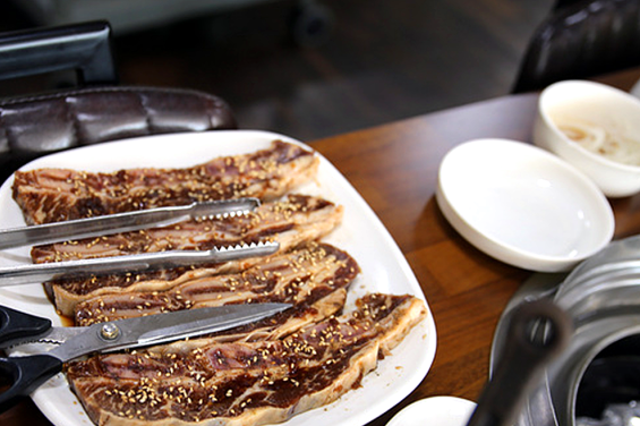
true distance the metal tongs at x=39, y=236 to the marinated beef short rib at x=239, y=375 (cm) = 14.6
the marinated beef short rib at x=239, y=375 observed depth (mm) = 545
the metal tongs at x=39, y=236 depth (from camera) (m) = 0.586
